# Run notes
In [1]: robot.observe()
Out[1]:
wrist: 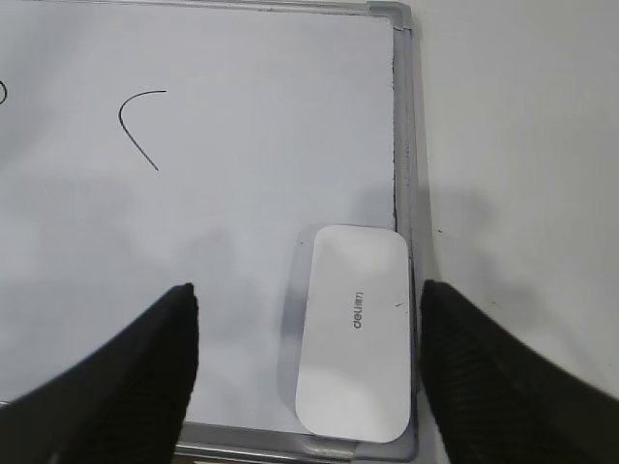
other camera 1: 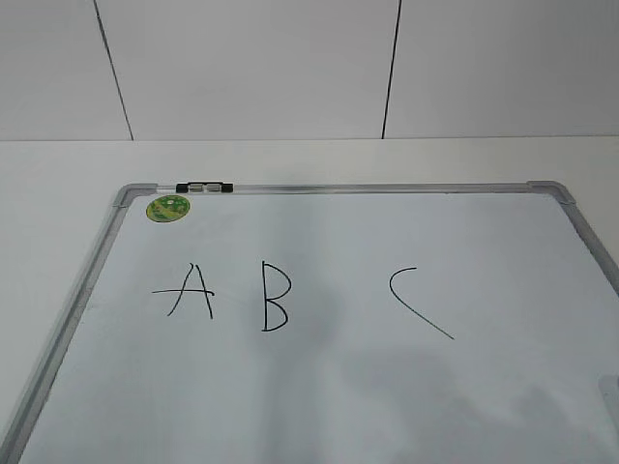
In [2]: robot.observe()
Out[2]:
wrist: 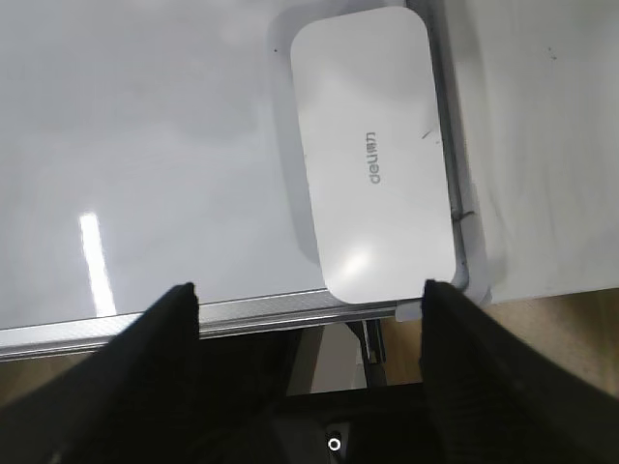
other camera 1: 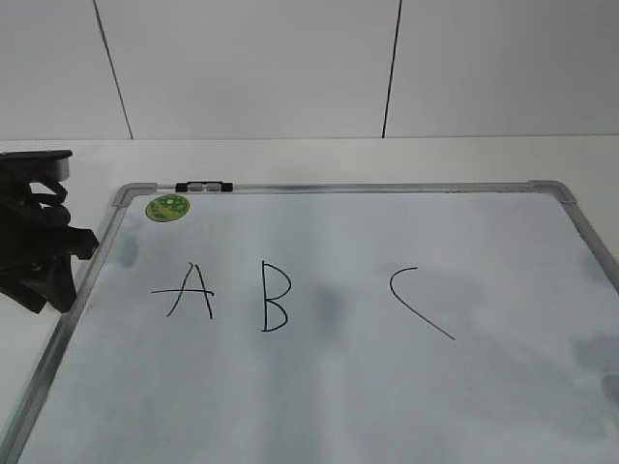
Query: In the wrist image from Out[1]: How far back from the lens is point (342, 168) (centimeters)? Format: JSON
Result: {"result_cm": 38.2}
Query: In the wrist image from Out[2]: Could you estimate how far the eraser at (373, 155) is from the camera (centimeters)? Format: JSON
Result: {"result_cm": 20.6}
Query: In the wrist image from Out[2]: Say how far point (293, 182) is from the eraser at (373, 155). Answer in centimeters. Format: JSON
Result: {"result_cm": 5.4}
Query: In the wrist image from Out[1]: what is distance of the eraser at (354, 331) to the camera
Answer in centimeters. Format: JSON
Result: {"result_cm": 26.8}
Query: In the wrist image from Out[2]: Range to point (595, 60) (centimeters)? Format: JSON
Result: {"result_cm": 23.0}
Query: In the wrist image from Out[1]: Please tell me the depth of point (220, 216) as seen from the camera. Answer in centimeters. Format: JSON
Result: {"result_cm": 35.3}
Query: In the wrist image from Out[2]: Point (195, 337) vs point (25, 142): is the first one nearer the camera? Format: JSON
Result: {"result": true}
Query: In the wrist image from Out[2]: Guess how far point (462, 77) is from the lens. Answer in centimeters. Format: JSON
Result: {"result_cm": 23.6}
